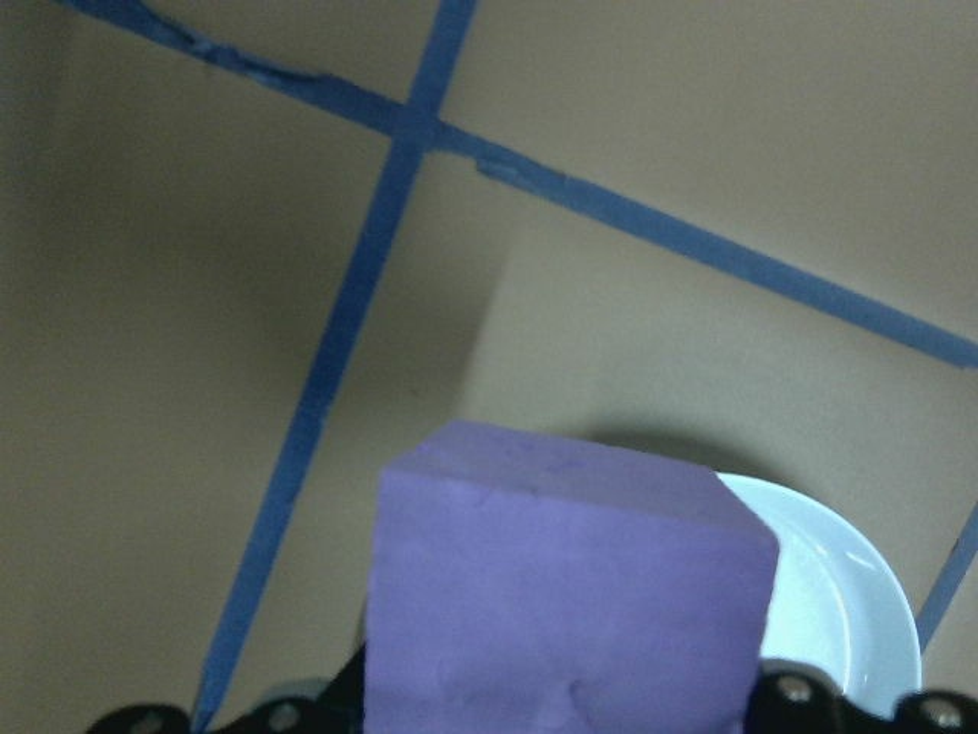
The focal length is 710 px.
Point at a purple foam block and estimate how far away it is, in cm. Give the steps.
Position in the image: (569, 587)
Opposite edges: (371, 577), (773, 585)
Size in pixels = sqrt((773 - 371)^2 + (585 - 577)^2) = 402 px
Actual size: about 6.4 cm
Distance = focal length * actual size / size in pixels = 710 * 6.4 / 402 = 11.3 cm
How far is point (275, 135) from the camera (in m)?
0.212
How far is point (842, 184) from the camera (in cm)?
23.3
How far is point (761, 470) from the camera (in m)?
0.250
